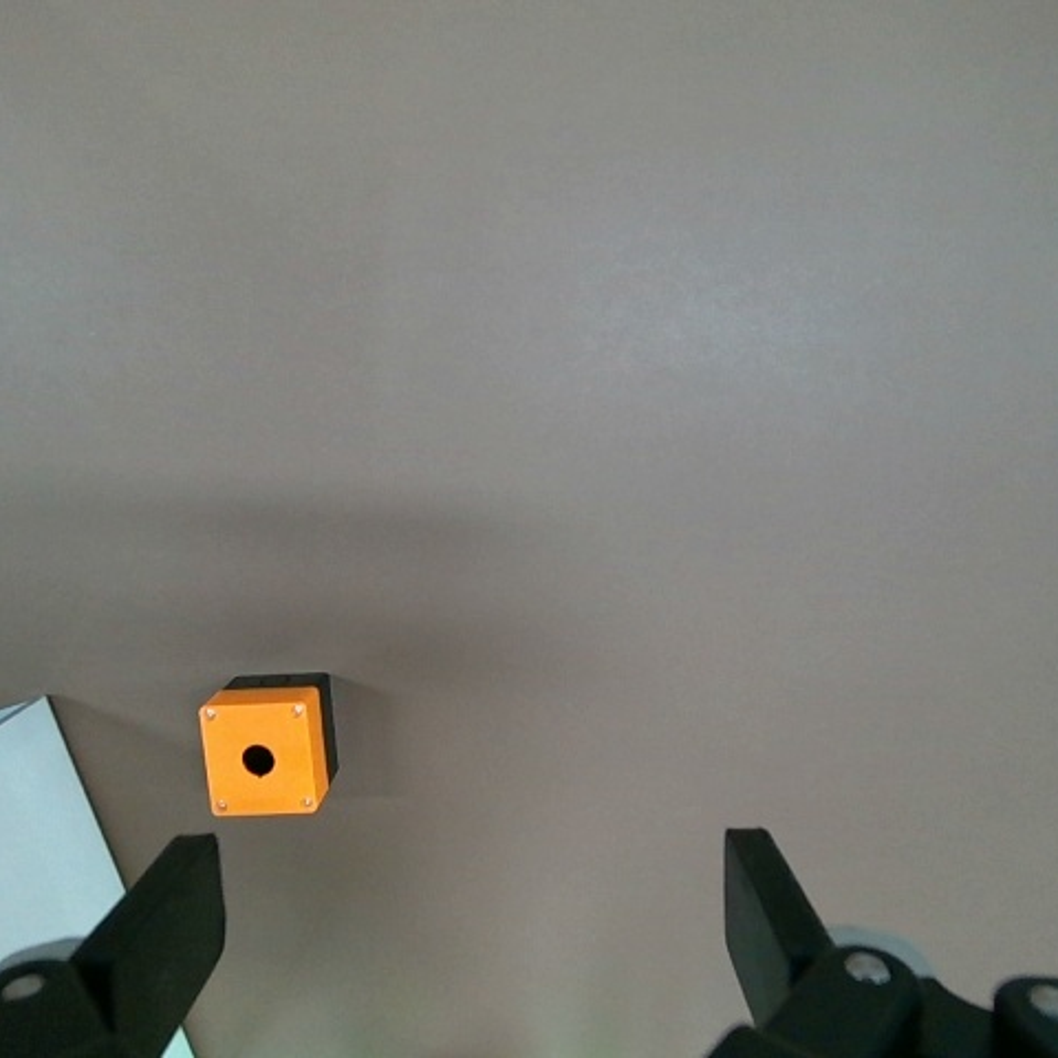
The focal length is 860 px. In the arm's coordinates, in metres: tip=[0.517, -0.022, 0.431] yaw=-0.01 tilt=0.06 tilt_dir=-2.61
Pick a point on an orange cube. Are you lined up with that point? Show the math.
Orange cube: pixel (265, 750)
Spot straight below the gripper: (538, 527)
Gap right in the image ~ -0.184 m
Gap up in the image ~ -0.144 m
Image right, in the arm's axes = (cos(yaw), sin(yaw)) = (cos(-0.01), sin(-0.01)) = (1.000, -0.010)
Image up, in the arm's axes = (-sin(yaw), cos(yaw)) = (0.010, 1.000)
Move = gap right * image right + gap up * image up = -0.184 * (1.000, -0.010) + (-0.144) * (0.010, 1.000) = (-0.185, -0.142) m
New position = tip + move = (0.517, -0.022) + (-0.185, -0.142) = (0.332, -0.164) m
Length of the move = sqrt((-0.185)**2 + (-0.142)**2) = 0.233 m
Lined up (within 0.02 m)? 0.233 >= 0.02, so no
